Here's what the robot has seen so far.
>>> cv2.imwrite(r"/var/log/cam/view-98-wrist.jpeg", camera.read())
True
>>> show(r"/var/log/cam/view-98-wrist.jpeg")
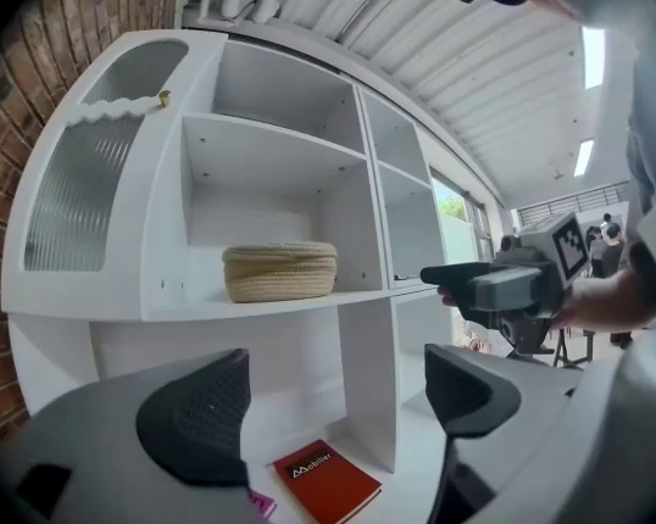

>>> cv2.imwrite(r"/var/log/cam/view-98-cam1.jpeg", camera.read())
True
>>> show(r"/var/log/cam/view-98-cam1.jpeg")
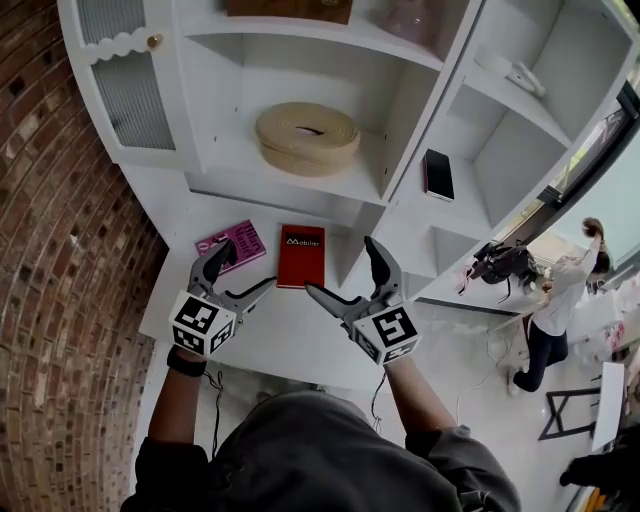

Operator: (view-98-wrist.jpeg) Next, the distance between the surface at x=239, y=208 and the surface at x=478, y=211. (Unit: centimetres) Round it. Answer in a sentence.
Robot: The vector from the surface at x=239, y=208 to the surface at x=478, y=211 has a length of 418 centimeters.
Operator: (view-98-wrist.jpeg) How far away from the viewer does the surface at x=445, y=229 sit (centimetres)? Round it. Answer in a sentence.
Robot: The distance between the lens and the surface at x=445, y=229 is 197 centimeters.
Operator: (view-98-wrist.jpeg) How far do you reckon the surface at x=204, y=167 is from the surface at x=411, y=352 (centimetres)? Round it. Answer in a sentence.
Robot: The Euclidean distance from the surface at x=204, y=167 to the surface at x=411, y=352 measures 85 centimeters.
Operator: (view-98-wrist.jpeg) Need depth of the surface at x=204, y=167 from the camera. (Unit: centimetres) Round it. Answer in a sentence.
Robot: The image puts the surface at x=204, y=167 at a depth of 37 centimeters.
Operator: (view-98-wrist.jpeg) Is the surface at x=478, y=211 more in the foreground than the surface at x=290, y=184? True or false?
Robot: false
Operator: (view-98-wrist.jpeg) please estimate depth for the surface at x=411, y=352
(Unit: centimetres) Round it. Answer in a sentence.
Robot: The range from the camera to the surface at x=411, y=352 is 59 centimeters.
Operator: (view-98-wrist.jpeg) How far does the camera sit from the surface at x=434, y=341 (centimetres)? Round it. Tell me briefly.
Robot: The scene depth at the surface at x=434, y=341 is 52 centimeters.
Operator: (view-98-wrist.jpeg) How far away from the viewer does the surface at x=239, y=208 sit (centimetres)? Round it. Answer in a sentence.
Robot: The surface at x=239, y=208 appears at a camera distance of 48 centimeters.
